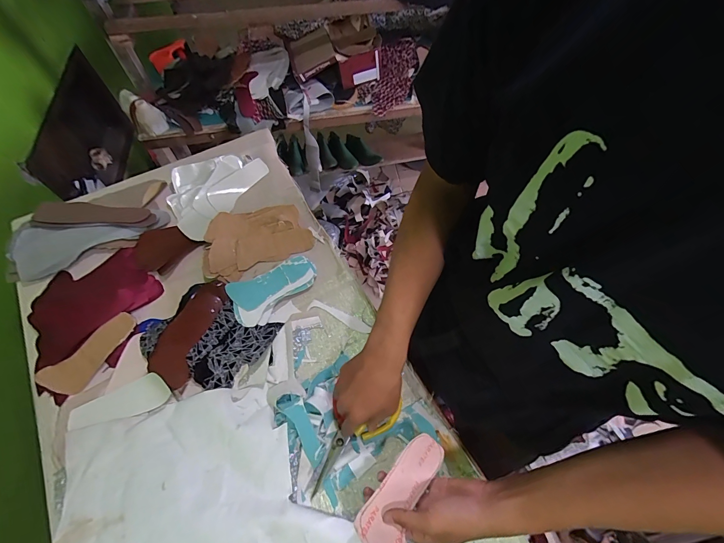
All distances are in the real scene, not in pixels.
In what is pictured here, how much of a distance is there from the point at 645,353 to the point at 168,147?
1.302 m

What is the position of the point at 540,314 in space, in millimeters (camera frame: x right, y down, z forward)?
(144, 35, 272)

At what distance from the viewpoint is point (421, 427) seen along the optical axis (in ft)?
1.869

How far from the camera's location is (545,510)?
34.5 cm

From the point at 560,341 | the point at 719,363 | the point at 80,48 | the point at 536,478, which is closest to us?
the point at 719,363

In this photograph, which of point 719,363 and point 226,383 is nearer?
point 719,363

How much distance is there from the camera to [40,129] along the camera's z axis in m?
1.048

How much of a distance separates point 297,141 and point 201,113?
1.524 ft

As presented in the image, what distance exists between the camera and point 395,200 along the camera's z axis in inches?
68.40

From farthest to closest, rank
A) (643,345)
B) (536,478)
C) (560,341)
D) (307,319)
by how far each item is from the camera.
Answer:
(307,319) → (536,478) → (560,341) → (643,345)

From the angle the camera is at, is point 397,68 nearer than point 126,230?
No

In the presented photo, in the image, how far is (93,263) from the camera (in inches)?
27.93

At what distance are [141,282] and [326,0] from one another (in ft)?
3.279

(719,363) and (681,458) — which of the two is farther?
(681,458)

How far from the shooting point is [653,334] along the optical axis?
0.214 metres

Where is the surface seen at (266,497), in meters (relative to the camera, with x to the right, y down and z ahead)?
(-0.144, 0.340, 0.504)

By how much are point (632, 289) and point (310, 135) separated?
114.2 cm

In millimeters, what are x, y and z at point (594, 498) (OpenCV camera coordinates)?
(228, 222, 328)

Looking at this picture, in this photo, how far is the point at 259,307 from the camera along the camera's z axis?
650 millimetres

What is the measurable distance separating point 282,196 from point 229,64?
0.566 m

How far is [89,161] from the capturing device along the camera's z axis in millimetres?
1318

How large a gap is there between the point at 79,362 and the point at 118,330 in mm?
78

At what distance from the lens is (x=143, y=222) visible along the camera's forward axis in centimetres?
72.5
